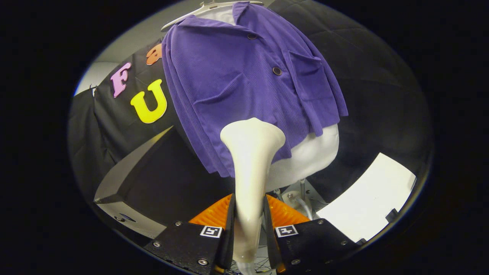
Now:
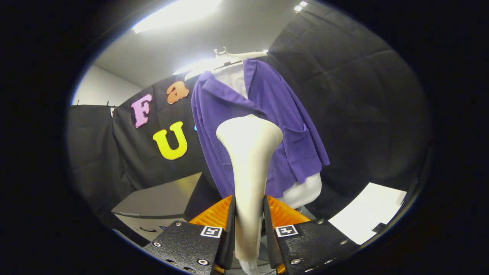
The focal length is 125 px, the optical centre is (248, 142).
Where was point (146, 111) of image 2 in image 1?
[124, 79]
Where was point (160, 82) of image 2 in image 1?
[140, 50]
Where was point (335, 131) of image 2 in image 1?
[342, 88]
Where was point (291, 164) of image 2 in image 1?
[304, 102]
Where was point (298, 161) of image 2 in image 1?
[312, 101]
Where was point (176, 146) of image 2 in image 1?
[155, 107]
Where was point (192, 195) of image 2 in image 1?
[146, 156]
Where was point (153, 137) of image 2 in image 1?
[131, 102]
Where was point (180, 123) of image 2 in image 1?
[159, 80]
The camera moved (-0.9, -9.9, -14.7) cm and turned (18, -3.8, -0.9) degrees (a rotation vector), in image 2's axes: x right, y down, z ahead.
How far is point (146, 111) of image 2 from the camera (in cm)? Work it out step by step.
In image 1: (124, 79)
Lens distortion: too large to triangulate
Depth by eye ≈ 82.3 cm
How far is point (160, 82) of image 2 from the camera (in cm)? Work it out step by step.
In image 1: (140, 50)
Lens distortion: too large to triangulate
Depth by eye ≈ 85.7 cm
